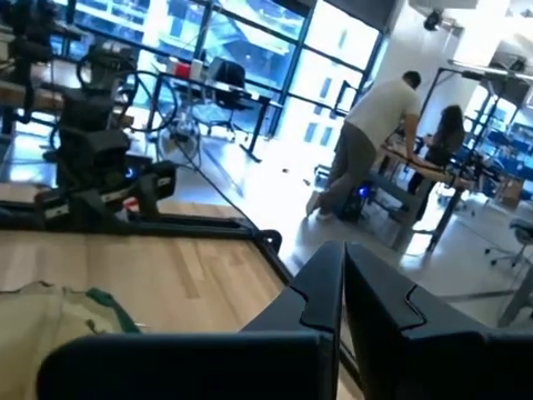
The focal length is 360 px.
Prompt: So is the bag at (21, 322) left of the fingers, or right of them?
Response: For the bag at (21, 322), it's left.

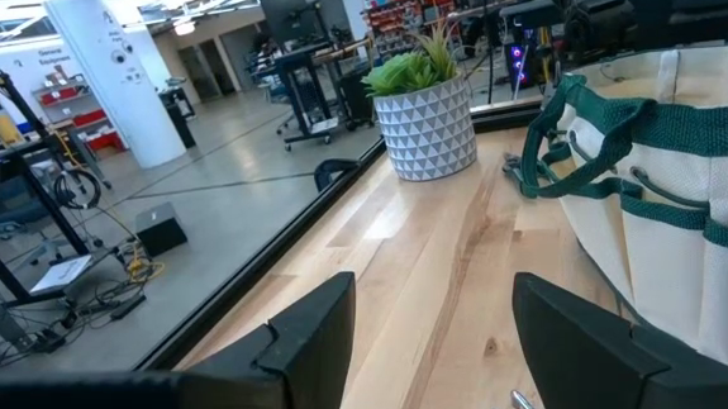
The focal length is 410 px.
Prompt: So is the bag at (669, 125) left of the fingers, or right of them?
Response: For the bag at (669, 125), it's right.

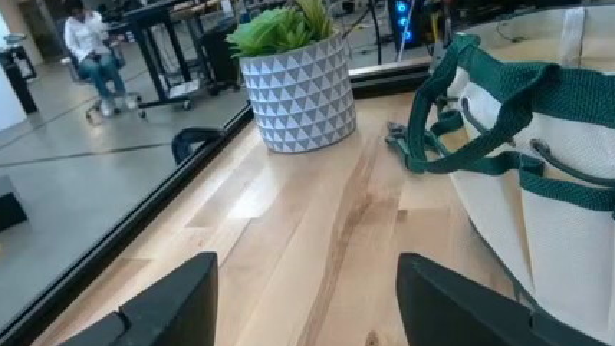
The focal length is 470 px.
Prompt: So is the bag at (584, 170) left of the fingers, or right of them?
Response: For the bag at (584, 170), it's right.

